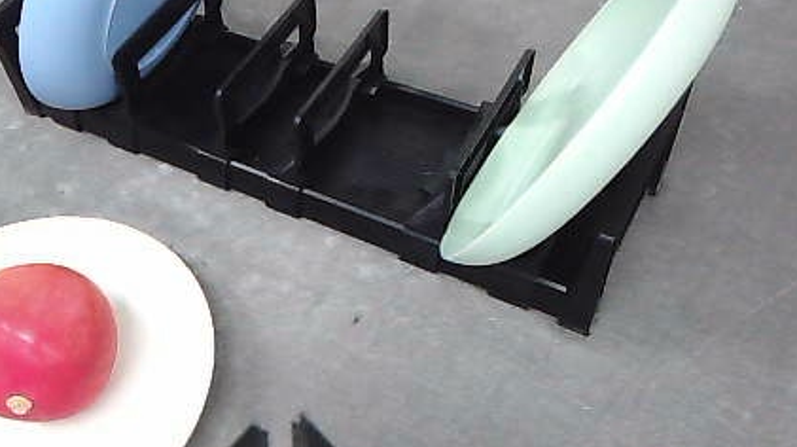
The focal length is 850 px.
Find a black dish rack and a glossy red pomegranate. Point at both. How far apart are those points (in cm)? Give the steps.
Black dish rack: pixel (360, 152), depth ≈ 53.8 cm
Glossy red pomegranate: pixel (36, 347), depth ≈ 40.9 cm
Gap in the image plane ≈ 19.9 cm
Depth gap = 53.8 - 40.9 = 12.9 cm
Straight-line distance = √(gap in the image plane² + depth gap²) = √(19.9² + 12.9²) = 23.7 cm
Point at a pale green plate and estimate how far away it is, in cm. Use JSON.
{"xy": [684, 23], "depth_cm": 33.0}
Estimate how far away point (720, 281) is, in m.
0.458
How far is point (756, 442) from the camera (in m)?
0.403
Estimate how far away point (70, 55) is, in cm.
48.6
